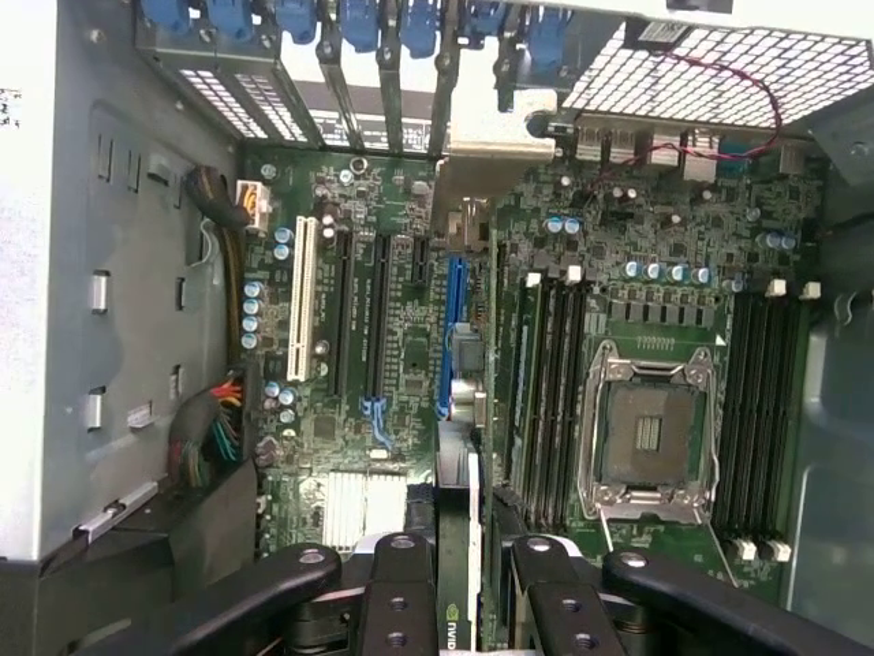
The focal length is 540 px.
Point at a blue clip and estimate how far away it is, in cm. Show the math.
Pixel: (302, 26)
Edges: (277, 22), (316, 22)
Apparent size = 316 − 277 = 39 px
True size ≈ 1.2 cm
Depth = focal length × true size / apparent size = 540 × 1.2 / 39 = 16.6 cm
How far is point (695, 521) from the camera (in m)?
0.302
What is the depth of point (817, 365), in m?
0.305
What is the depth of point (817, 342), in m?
0.305
